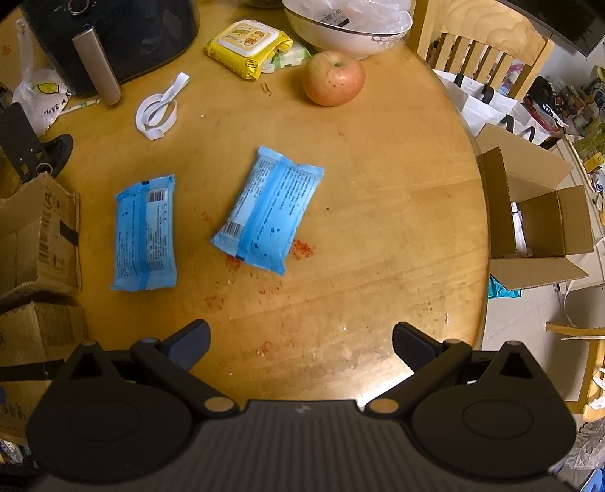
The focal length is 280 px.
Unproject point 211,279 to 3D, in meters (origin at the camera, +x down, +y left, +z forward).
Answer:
(0.023, 0.089, 0.275)

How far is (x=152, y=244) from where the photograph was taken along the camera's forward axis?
0.264 meters

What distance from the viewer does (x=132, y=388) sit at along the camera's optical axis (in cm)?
5.6

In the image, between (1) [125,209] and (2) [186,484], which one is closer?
(2) [186,484]

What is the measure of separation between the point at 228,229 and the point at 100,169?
223 mm

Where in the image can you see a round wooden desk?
(378, 235)

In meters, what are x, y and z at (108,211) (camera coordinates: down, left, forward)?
(-0.056, 0.235, 0.285)

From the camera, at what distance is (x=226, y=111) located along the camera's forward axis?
1.057 feet

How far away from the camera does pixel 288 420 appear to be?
52 millimetres

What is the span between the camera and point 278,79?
34.0 centimetres

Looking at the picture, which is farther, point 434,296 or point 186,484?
point 434,296

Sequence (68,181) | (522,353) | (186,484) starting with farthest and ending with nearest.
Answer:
(68,181) > (522,353) > (186,484)

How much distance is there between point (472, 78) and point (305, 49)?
46.1cm

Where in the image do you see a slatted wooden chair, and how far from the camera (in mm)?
[480, 49], 398 mm

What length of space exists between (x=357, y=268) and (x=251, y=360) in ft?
0.462

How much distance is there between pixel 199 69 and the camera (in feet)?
1.120

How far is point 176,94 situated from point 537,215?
2.732 feet

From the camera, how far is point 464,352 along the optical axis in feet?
0.252

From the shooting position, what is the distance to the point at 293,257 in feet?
0.935
